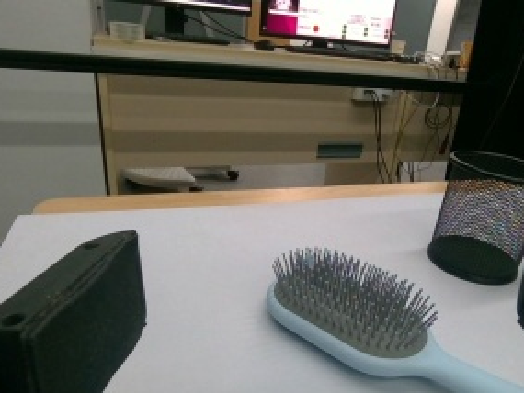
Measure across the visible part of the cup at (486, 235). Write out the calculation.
True span ≈ 12.3 cm
Endpoints: (474, 282), (506, 157)
Apparent span = √((506 − 474)² + (282 − 157)²) = 129 px
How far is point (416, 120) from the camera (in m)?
1.703
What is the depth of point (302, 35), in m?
1.720
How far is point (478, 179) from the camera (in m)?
0.323
